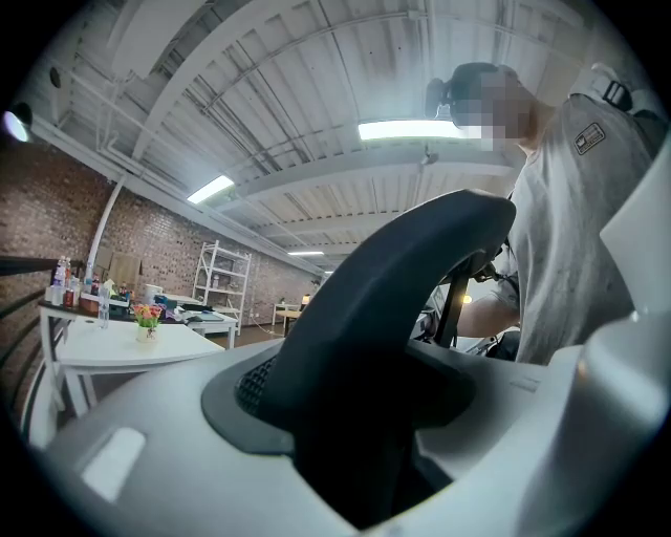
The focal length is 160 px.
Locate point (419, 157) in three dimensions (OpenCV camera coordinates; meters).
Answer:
(1.001, -1.308, 1.590)

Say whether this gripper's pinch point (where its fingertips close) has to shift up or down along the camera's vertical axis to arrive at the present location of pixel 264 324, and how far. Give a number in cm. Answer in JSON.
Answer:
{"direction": "down", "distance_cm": 201.0}

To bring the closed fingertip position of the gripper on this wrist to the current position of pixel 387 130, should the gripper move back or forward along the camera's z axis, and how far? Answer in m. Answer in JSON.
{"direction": "forward", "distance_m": 0.926}

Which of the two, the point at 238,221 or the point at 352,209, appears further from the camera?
the point at 238,221

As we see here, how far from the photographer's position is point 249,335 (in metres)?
3.58

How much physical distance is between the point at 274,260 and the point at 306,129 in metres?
4.64

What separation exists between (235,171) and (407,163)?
2738 mm

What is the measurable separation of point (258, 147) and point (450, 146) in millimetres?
2586

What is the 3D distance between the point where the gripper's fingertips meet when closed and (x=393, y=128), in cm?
153.1

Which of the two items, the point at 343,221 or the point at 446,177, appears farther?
the point at 343,221

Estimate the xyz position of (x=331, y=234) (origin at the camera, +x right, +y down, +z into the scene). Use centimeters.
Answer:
(-18.2, -92.2, 472.6)

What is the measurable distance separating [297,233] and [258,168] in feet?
6.68

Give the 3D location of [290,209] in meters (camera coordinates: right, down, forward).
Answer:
(-1.092, -1.296, 3.493)

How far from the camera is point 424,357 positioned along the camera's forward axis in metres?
0.08

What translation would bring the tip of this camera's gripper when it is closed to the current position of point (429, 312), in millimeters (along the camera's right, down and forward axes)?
(176, 42, 176)

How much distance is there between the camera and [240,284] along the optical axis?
4017mm

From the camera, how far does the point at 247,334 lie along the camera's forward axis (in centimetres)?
366.7

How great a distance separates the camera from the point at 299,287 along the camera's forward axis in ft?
21.29

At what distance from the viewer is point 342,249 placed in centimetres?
519.0

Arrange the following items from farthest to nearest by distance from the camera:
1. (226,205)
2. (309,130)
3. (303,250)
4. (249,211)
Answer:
(303,250), (249,211), (226,205), (309,130)

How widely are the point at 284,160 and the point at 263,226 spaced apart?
276.9cm

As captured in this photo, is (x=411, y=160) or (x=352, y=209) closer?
(x=411, y=160)

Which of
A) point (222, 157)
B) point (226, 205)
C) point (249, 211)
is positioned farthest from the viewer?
point (249, 211)

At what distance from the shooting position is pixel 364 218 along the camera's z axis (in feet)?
11.48

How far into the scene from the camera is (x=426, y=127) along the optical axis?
93.5 centimetres

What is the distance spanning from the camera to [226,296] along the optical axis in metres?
3.65

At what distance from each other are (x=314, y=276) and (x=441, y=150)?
514.0 centimetres
